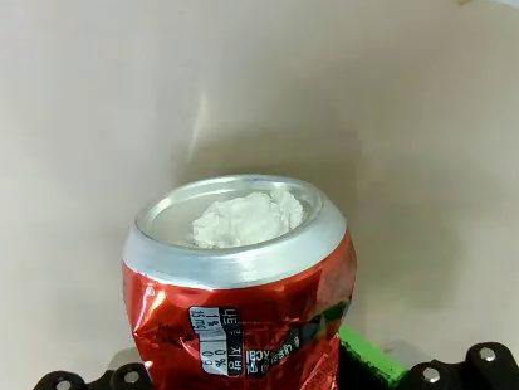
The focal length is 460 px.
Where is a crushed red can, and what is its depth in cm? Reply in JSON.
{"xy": [234, 325], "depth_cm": 8.6}
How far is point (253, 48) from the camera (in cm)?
11.0
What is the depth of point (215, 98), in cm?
11.7
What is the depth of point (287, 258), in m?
0.09
